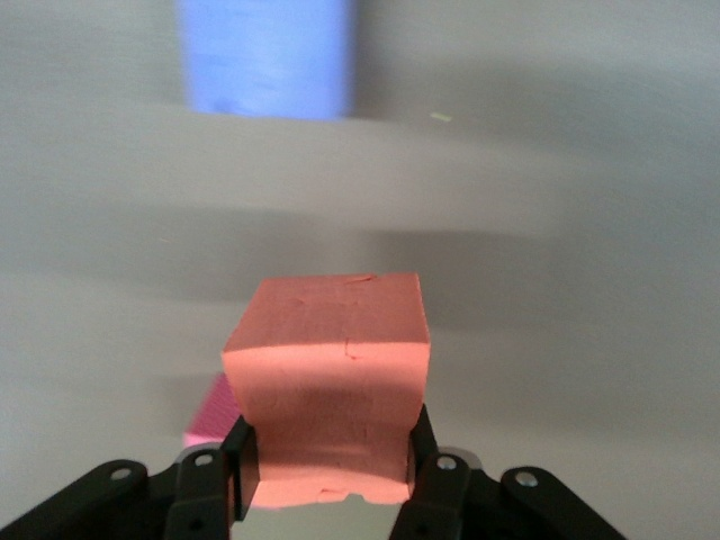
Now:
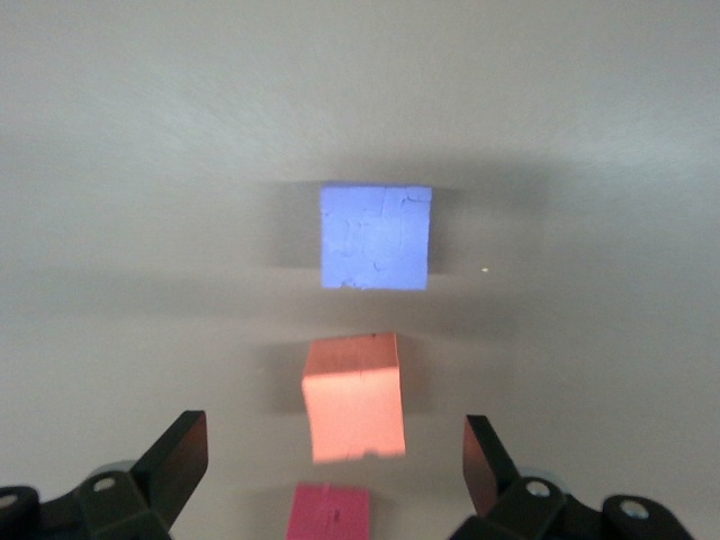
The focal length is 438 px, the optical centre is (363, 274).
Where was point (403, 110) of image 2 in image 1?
out of view
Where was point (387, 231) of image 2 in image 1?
[270, 23]
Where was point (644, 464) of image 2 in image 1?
[620, 374]
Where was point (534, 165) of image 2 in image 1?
out of view
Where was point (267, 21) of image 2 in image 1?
out of view
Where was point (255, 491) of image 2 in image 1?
[172, 377]
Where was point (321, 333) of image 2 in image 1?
[228, 194]
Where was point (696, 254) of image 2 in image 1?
out of view
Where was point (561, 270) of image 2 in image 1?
[543, 119]
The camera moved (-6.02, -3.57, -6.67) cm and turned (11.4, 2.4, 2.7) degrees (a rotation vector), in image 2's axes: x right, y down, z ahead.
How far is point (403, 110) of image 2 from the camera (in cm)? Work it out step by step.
In image 1: out of view, so can't triangulate
Estimated depth ≈ 28.3 cm
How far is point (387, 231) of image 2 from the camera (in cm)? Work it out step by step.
In image 1: (270, 23)
Lens distortion: small
Without the rotation = (270, 23) rotated by (-11.4, -2.4, -2.7) degrees = (250, 131)
Disparity in x = 250 - 387 = -137 px
Pixels from centre = 250 - 363 = -113 px
Depth = (focal length · move right - pixels from centre · move ahead) / disparity = (438 · (-6.02) - (-113) · (-6.67)) / (-137) = (-2636.76 - 753.71) / (-137) = -3390.47 / (-137) = 24.7 cm
